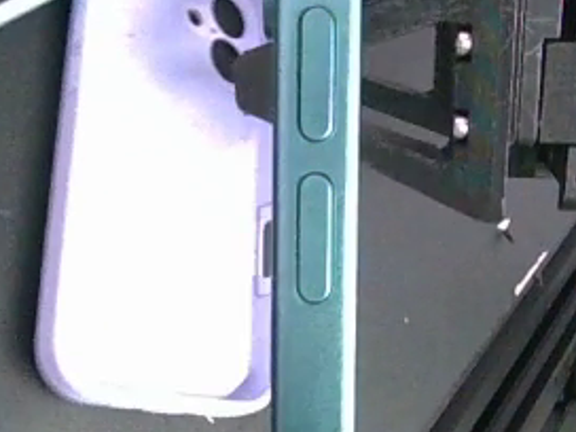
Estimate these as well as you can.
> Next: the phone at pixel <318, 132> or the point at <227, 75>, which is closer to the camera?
The phone at pixel <318, 132>.
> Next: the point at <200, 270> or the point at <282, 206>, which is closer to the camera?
The point at <282, 206>.
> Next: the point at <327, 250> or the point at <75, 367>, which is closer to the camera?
The point at <327, 250>.
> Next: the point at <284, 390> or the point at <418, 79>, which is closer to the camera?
The point at <284, 390>.
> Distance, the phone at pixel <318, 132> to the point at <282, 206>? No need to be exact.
~8 millimetres.
